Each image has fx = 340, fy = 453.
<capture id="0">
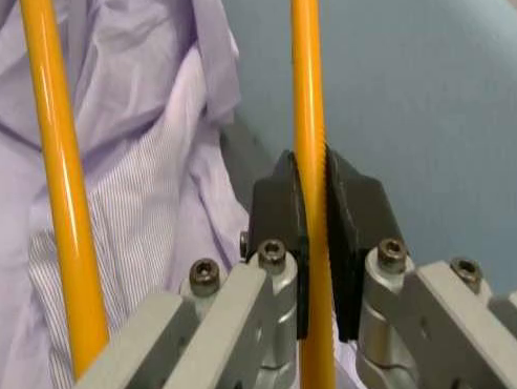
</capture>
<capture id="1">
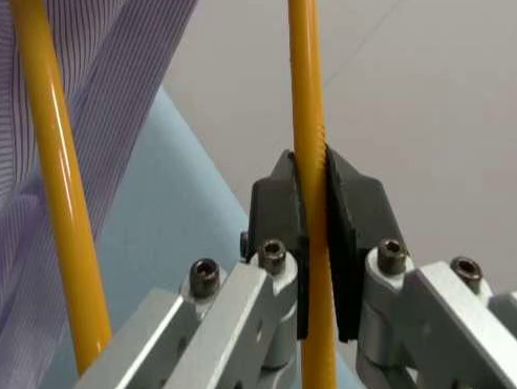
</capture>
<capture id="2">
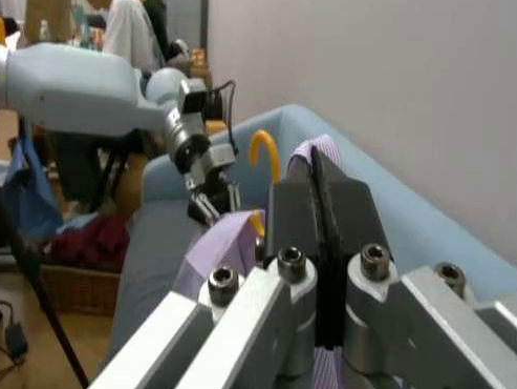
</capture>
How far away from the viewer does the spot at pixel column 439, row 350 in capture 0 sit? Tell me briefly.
About 0.067 metres.

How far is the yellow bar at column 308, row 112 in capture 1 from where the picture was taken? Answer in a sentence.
The camera is 0.125 metres from the yellow bar at column 308, row 112 in capture 1.

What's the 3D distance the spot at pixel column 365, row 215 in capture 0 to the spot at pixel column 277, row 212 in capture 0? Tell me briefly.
Somewhere around 0.026 metres.

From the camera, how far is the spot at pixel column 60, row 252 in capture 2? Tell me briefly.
1.418 metres from the camera.

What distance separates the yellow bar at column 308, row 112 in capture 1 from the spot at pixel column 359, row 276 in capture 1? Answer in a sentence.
It comes to 0.052 metres.

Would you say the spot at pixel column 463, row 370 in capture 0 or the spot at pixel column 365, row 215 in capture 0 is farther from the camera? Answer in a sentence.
The more distant is the spot at pixel column 365, row 215 in capture 0.

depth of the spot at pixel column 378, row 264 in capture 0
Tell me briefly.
Around 0.084 metres.

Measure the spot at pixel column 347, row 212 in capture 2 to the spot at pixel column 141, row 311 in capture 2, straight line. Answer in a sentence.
My estimate is 0.914 metres.

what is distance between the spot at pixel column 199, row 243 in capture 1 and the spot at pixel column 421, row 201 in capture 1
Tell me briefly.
Around 0.368 metres.

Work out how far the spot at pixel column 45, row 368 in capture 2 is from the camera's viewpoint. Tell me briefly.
Maybe 1.279 metres.

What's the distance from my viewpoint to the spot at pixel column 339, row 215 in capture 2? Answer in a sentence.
The depth is 0.110 metres.

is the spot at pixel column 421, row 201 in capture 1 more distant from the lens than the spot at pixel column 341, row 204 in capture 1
Yes.

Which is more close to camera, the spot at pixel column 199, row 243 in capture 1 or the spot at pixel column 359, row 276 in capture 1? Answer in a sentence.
The closer one is the spot at pixel column 359, row 276 in capture 1.

